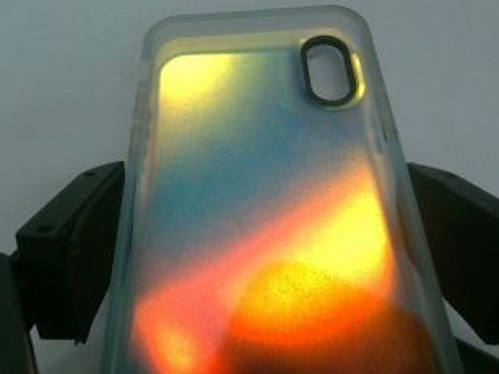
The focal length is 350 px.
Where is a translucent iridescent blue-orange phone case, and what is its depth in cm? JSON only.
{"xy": [272, 280], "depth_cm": 7.9}
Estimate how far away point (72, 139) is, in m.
0.116
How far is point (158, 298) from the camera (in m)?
0.079
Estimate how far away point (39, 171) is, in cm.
11.2
